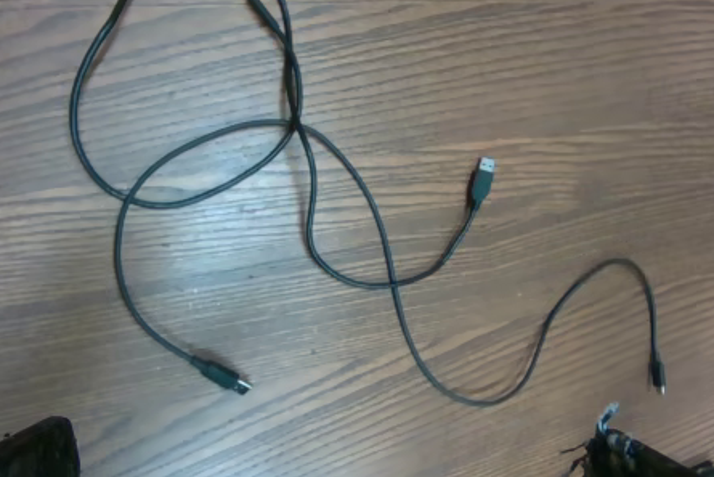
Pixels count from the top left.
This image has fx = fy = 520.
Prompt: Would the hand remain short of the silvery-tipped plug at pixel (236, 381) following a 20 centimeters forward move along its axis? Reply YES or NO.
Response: YES

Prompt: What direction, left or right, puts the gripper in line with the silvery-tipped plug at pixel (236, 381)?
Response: Left

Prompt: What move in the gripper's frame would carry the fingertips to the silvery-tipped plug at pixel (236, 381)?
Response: 7.6 centimeters left, 17.7 centimeters down, 24.1 centimeters forward

